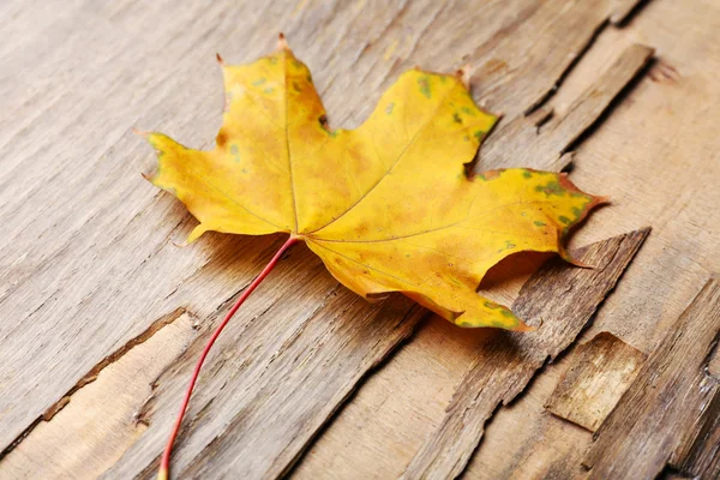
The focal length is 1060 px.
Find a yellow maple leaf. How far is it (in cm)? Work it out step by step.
Location: (371, 186)
Edges: (148, 136), (562, 240)
Size in pixels = sqrt((562 - 148)^2 + (240 - 136)^2) = 427 px
True size: about 11.5 cm
Distance = focal length * true size / size in pixels = 1060 * 11.5 / 427 = 28.5 cm
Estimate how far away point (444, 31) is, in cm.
35.3
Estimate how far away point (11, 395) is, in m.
0.266
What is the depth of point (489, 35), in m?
0.353
